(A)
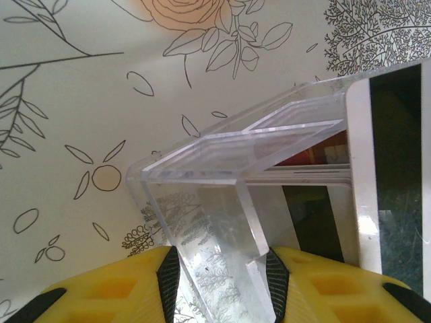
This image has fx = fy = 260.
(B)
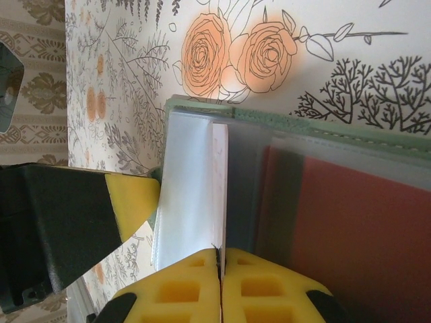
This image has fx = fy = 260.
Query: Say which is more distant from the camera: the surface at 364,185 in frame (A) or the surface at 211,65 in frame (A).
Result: The surface at 211,65 in frame (A)
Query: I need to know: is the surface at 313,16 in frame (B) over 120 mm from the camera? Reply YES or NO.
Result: NO
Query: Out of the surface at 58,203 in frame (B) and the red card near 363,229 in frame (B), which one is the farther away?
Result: The surface at 58,203 in frame (B)
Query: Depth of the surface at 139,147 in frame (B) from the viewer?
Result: 197 mm
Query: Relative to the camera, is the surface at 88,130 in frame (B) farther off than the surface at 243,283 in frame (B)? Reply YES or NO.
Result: YES
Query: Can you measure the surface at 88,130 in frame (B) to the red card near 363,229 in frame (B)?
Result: 317 mm
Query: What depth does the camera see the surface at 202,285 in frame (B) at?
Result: 67 mm
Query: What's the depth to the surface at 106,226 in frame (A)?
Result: 90 mm
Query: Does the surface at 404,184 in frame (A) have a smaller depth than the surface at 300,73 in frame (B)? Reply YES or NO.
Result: YES
